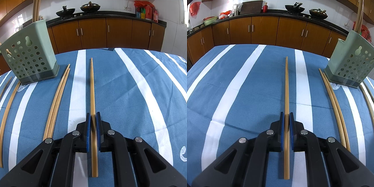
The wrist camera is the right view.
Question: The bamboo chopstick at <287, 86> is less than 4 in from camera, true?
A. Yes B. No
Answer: B

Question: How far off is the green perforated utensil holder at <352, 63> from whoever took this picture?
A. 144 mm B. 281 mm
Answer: A

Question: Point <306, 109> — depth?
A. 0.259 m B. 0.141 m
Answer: B

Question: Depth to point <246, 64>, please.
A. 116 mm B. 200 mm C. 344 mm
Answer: B

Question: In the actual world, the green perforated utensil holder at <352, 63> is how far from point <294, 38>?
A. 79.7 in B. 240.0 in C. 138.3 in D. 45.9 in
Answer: D

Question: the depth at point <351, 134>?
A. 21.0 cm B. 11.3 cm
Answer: B

